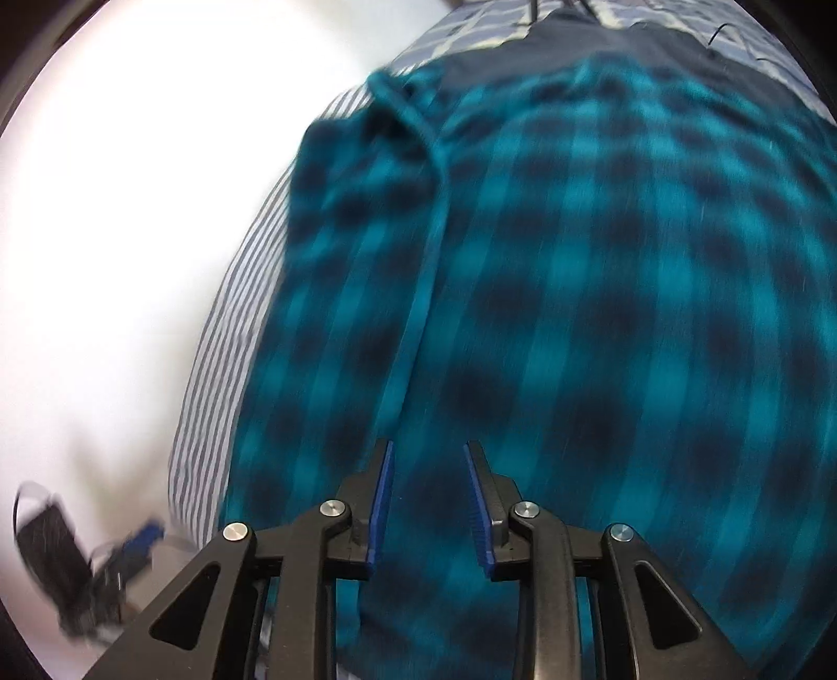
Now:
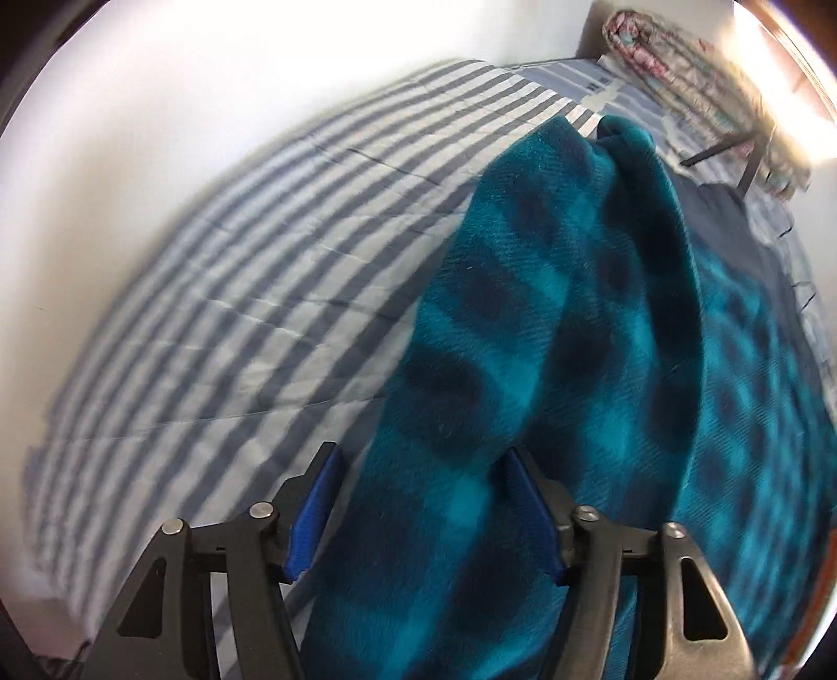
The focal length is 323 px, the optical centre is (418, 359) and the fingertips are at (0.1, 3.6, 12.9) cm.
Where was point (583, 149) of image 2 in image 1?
[341, 131]
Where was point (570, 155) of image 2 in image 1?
[332, 142]
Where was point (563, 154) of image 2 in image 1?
[325, 146]
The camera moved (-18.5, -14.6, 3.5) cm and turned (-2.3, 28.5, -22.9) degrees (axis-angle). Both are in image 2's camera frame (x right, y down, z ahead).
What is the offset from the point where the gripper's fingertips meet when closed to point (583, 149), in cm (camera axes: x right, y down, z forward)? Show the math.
Match in image 1: (341, 131)
Lens distortion: too large to triangulate
Estimated depth ≈ 14.9 cm
Right of the camera ≈ 10.2 cm
Down from the camera ≈ -13.0 cm
Offset = (right, down, depth) − fingertips = (10.2, -13.0, 14.9) − (0.1, 3.6, 12.9) = (10.1, -16.6, 2.0) cm
Between the fingers? no
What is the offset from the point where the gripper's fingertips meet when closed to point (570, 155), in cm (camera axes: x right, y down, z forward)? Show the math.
Match in image 1: (332, 142)
Lens distortion: too large to triangulate
Estimated depth ≈ 14.4 cm
Right of the camera ≈ 8.8 cm
Down from the camera ≈ -11.8 cm
Offset = (right, down, depth) − fingertips = (8.8, -11.8, 14.4) − (0.1, 3.6, 12.9) = (8.7, -15.4, 1.5) cm
Between the fingers? no
